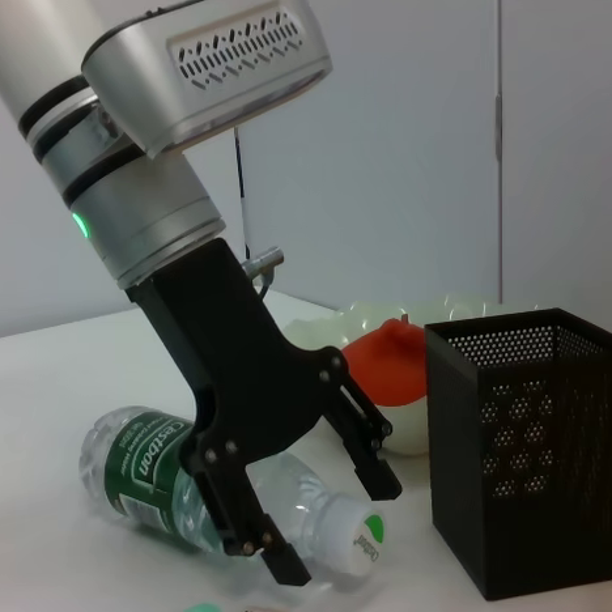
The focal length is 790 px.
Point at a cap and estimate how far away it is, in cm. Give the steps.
Pixel: (352, 526)
Edges: (338, 572), (361, 502)
Apparent size = √((361 − 338)² + (572 − 502)²) = 74 px
True size ≈ 3.1 cm
Depth = focal length × true size / apparent size = 790 × 3.1 / 74 = 33.1 cm
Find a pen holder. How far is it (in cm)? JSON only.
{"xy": [532, 399], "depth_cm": 33.4}
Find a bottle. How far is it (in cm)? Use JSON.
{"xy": [134, 477], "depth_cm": 40.4}
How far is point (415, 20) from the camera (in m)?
0.660
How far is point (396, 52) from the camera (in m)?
0.687
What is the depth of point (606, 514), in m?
0.354
